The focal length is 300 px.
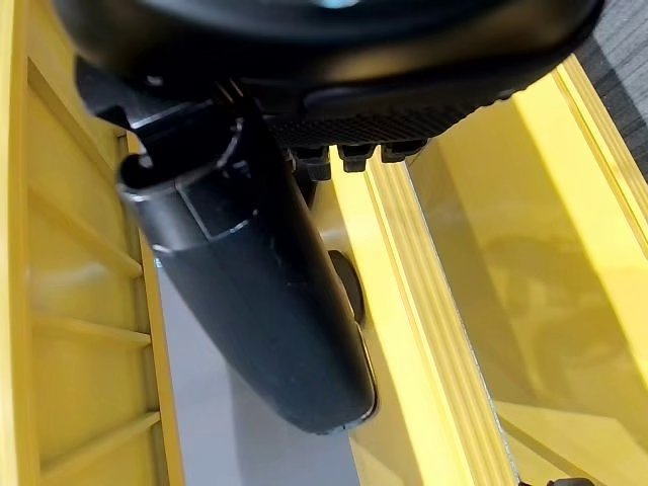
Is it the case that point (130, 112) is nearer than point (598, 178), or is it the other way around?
point (130, 112)

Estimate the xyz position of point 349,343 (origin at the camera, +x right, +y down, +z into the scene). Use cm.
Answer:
(0.7, 2.3, 7.6)

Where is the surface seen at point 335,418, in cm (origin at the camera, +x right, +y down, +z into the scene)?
(0.4, 4.7, 8.4)

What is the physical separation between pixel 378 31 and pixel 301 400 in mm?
77

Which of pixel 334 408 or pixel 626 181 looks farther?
pixel 626 181

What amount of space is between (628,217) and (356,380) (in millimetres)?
611

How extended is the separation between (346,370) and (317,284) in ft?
0.092

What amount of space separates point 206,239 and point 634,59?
0.917m

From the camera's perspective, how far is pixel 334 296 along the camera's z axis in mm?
69

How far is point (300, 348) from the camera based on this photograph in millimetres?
68

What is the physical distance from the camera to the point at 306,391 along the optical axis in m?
0.075

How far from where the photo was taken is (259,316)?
6.1cm

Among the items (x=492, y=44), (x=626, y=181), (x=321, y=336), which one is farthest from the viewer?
(x=626, y=181)

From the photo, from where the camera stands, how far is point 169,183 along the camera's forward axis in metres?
0.047

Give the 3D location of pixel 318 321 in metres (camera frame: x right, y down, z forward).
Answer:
(-0.001, 0.015, 0.066)

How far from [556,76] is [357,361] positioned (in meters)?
0.695

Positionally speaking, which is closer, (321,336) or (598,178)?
(321,336)

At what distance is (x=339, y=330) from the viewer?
0.235 feet

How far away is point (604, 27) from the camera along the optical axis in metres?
0.628

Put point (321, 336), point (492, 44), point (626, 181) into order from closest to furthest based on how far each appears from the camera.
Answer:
point (492, 44)
point (321, 336)
point (626, 181)

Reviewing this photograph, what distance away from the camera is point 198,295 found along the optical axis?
0.190 ft

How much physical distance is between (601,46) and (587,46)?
0.029 metres

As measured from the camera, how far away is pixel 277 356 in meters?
0.067
